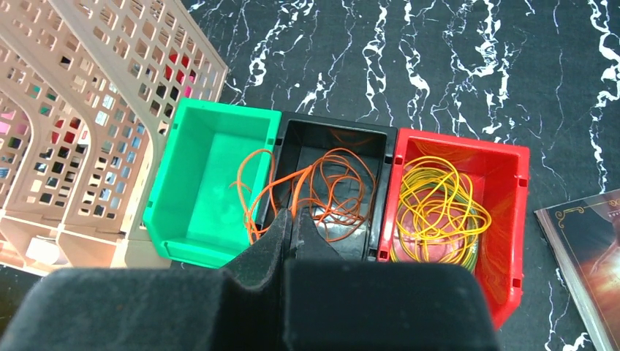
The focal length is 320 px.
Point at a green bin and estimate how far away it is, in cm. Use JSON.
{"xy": [218, 131], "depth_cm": 41.7}
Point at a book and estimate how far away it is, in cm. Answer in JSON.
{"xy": [580, 223], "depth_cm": 32.5}
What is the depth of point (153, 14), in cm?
31.2
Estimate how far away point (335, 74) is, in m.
0.423
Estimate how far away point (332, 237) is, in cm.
37.2
